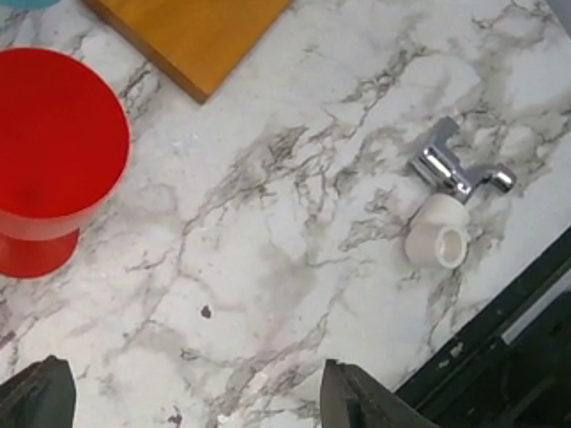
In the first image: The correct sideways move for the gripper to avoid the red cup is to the right.
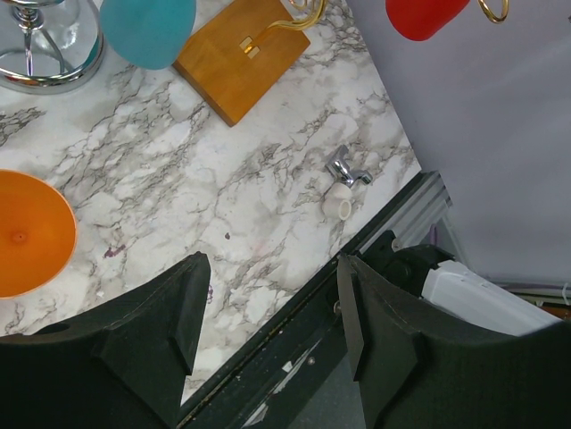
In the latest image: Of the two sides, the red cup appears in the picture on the right.
